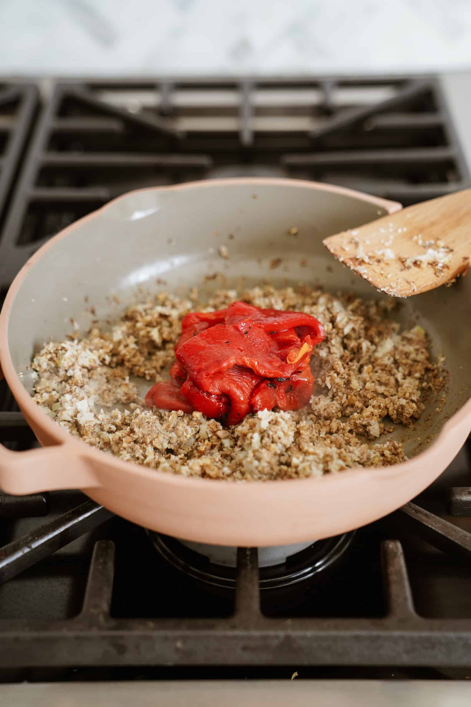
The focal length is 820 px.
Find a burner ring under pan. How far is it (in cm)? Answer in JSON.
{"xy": [268, 560], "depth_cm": 44.2}
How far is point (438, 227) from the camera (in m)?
0.51
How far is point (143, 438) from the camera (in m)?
0.45
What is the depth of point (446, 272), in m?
0.49
